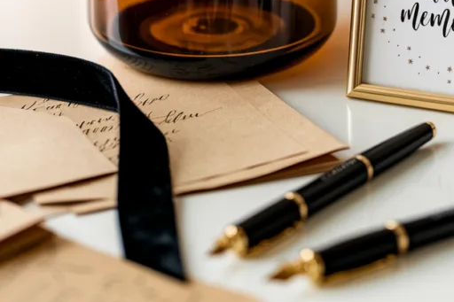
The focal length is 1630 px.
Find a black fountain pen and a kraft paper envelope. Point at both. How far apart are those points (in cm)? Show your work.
Black fountain pen: at (416, 234), depth ≈ 63.9 cm
Kraft paper envelope: at (193, 188), depth ≈ 68.3 cm
Gap across the image ≈ 9.1 cm
Depth gap = 68.3 - 63.9 = 4.4 cm
Straight-line distance = √(gap across the image² + depth gap²) = √(9.1² + 4.4²) = 10.1 cm
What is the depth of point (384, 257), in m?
0.63
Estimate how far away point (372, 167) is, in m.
0.69
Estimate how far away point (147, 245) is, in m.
0.64
